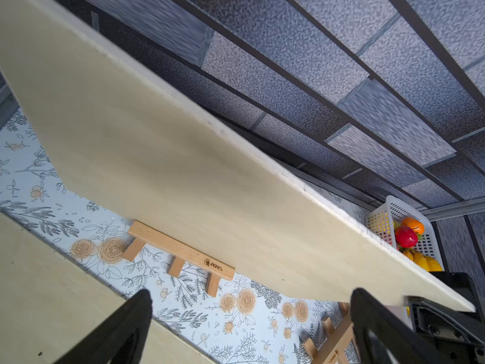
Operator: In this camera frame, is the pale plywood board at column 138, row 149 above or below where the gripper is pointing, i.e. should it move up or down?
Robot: up
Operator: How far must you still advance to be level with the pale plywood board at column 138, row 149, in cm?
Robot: 8.2
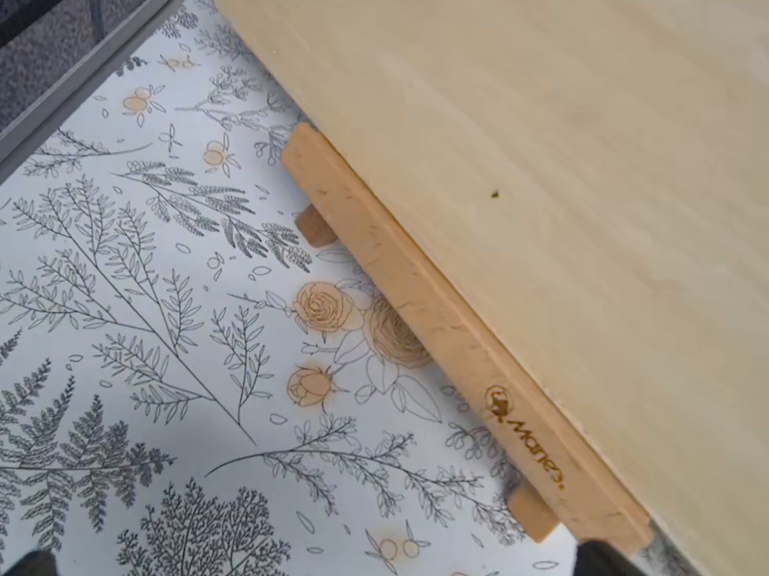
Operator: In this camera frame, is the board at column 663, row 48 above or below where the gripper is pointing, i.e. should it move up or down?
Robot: up
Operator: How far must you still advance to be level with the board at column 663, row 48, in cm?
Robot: 10.0
